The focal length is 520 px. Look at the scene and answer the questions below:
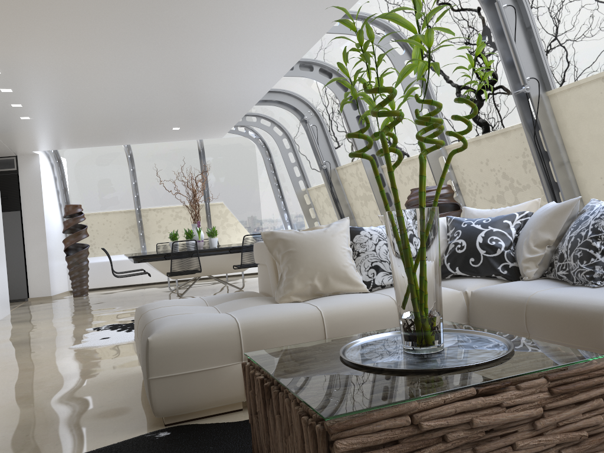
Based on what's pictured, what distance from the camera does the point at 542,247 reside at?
306 cm

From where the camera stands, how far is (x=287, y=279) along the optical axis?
10.6 ft

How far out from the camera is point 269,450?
1873mm

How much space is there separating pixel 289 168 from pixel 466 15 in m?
5.66

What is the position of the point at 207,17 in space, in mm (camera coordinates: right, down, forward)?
(-854, -1893, 4750)

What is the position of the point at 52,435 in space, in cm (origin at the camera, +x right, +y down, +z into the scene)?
(-124, 103, 259)

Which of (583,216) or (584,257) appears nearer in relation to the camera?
(584,257)

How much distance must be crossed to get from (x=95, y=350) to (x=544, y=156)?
14.4 ft

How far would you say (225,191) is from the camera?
1200 centimetres

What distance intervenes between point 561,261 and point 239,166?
9.57m

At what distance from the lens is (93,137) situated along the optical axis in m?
9.33

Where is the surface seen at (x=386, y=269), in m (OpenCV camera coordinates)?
(0.54, 0.27, 3.33)

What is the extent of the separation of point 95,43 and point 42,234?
21.4 ft

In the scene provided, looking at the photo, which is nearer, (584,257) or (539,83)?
(584,257)

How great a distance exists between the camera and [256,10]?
469 cm

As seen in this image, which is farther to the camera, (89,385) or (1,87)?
(1,87)

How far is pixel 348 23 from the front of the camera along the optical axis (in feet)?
5.96

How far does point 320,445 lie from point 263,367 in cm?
57

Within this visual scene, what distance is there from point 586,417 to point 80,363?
12.2 ft

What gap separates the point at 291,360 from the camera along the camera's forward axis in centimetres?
193

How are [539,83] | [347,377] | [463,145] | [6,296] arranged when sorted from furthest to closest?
1. [6,296]
2. [539,83]
3. [463,145]
4. [347,377]

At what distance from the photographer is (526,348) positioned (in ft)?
5.91

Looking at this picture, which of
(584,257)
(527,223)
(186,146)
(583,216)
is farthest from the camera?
(186,146)
